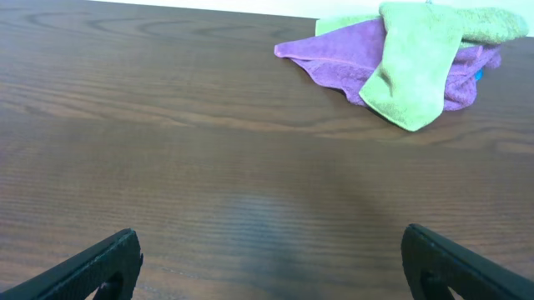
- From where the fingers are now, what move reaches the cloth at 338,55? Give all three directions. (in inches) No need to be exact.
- Right 4 inches, up 1 inch, forward 13 inches.
